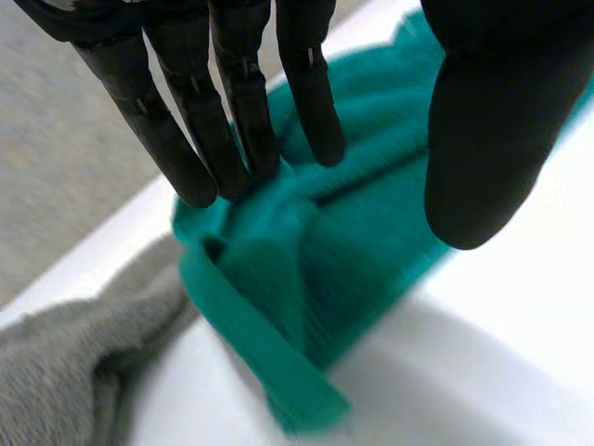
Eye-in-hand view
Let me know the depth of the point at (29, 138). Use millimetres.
about 516 millimetres

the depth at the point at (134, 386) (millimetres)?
about 213 millimetres

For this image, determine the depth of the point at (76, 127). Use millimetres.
about 542 millimetres

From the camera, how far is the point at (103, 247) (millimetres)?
about 504 millimetres

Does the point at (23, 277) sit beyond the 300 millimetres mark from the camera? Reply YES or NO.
YES

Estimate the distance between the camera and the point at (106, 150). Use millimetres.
about 575 millimetres

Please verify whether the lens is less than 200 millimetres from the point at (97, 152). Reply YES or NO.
NO

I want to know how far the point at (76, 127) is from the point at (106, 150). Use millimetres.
about 51 millimetres

